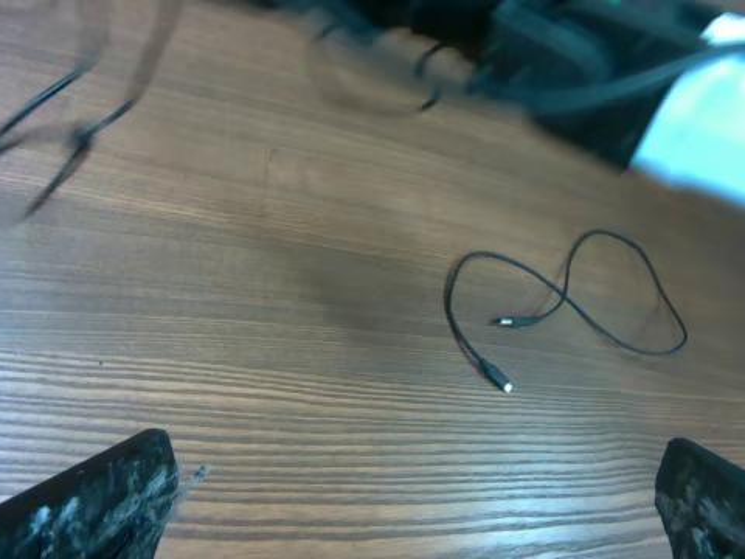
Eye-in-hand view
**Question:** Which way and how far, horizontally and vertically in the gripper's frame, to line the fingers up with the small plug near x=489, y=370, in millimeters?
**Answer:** Right by 63 millimeters, down by 213 millimeters.

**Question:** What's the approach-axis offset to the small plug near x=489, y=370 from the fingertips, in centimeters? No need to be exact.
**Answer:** ~32 centimeters.

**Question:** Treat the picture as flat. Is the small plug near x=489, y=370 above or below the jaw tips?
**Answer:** Above.

